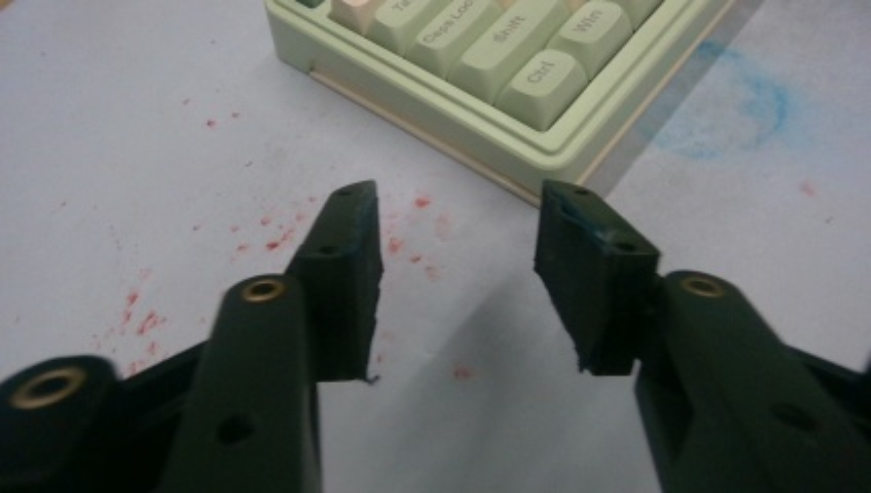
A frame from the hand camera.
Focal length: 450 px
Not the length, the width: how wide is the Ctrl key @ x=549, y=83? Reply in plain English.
roughly 2.2 cm
